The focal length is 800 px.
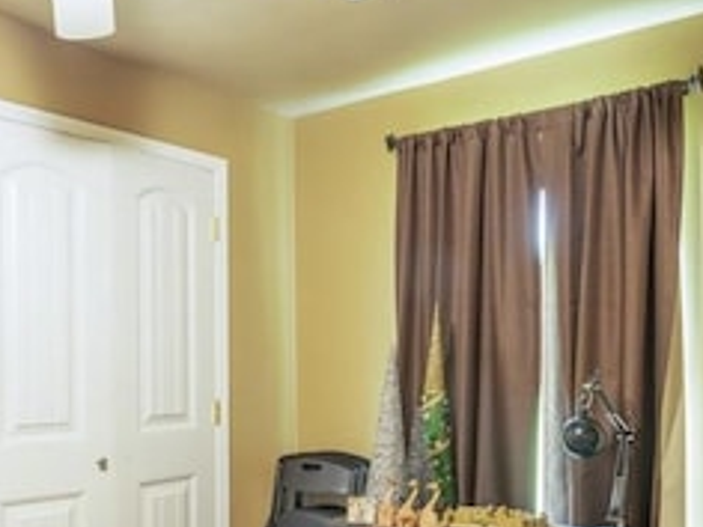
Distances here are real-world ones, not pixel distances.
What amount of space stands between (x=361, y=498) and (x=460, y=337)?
0.71 meters

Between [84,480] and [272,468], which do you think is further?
[272,468]

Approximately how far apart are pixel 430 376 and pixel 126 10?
1615 mm

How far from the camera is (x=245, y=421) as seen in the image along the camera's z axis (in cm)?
340

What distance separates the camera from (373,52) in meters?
3.07

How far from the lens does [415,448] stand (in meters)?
3.04

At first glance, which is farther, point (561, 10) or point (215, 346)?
point (215, 346)

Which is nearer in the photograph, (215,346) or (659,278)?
(659,278)

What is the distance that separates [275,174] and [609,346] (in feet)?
5.67

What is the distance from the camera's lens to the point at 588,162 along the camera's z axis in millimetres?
2825

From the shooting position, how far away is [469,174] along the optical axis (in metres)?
3.08

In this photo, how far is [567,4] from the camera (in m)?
2.68

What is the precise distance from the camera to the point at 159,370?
3.08 metres

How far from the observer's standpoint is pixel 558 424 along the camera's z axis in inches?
110

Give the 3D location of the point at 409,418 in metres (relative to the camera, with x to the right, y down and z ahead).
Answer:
(0.23, 0.62, 3.10)

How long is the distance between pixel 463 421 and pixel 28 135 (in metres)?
1.81

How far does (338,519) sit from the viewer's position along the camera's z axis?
10.2 ft

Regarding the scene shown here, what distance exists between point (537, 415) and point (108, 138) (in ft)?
6.05

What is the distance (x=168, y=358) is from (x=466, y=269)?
120 cm

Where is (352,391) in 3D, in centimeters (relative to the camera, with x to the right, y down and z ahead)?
(1, 57, 342)

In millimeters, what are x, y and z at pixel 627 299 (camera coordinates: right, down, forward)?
(902, 134, 2637)
